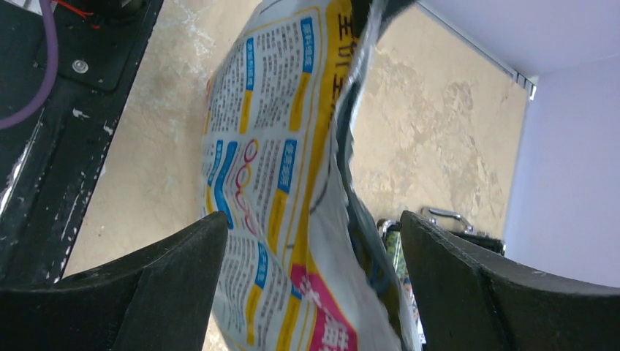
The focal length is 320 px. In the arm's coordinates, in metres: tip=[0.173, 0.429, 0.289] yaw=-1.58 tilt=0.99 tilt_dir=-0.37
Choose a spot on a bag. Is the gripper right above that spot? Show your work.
Bag: at (283, 58)
Where the gripper would land: (266, 227)
Error right in the picture ≈ 0.008 m
Error up in the picture ≈ 0.111 m
Picture right, in the arm's axes = (cos(yaw), sin(yaw)) = (cos(-1.58), sin(-1.58)) = (-0.009, -1.000)
Picture up, in the arm's axes = (-sin(yaw), cos(yaw)) = (1.000, -0.009)
Move = error right * picture right + error up * picture up = 0.008 * (-0.009, -1.000) + 0.111 * (1.000, -0.009) = (0.111, -0.009) m
New position = tip + move = (0.173, 0.429) + (0.111, -0.009) = (0.284, 0.420) m
Length of the move = sqrt(0.111^2 + (-0.009)^2) = 0.111 m
Lined up (within 0.02 m)? 0.111 >= 0.02, so no
